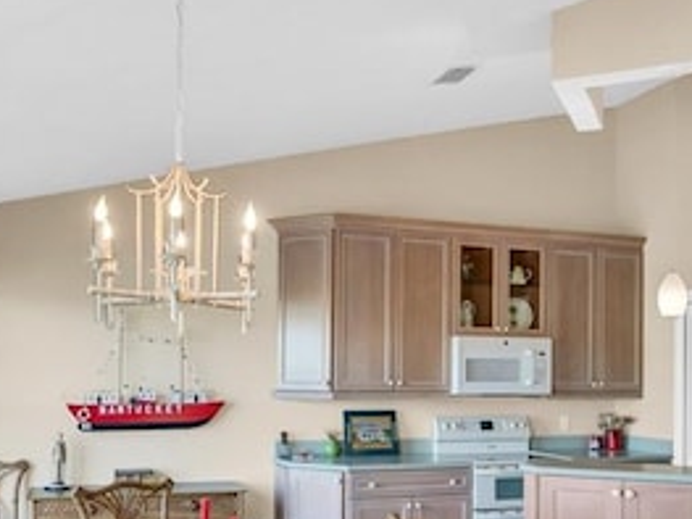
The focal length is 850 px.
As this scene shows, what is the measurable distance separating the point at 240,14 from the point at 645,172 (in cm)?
398

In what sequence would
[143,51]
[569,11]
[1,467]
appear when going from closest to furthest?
[143,51] < [569,11] < [1,467]

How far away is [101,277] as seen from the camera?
2.62 metres

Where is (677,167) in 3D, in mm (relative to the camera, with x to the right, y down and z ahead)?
(2222, -591, 5869)

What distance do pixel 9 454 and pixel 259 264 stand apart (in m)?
1.95

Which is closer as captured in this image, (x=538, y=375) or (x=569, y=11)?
(x=569, y=11)

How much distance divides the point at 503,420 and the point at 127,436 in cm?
256

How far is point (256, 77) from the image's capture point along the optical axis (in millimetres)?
3962

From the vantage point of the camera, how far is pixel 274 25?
335 centimetres

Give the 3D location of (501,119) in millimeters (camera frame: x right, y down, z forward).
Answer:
(1071, -932, 6075)

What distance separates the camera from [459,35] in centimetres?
400

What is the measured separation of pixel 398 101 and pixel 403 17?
4.63 feet

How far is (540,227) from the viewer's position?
20.4 feet

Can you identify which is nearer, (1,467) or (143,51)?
(143,51)

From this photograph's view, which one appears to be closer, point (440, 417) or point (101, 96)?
point (101, 96)

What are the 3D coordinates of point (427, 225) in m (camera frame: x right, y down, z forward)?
(0.54, -0.20, 5.71)

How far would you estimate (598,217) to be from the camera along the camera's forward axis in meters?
6.38

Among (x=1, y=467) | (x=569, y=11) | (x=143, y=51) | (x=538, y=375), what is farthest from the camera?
(x=538, y=375)

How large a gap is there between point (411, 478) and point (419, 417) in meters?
0.63

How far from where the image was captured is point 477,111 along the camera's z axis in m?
5.70

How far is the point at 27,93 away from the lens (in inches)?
136

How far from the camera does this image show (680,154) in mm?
5862

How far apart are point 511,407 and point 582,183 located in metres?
1.72
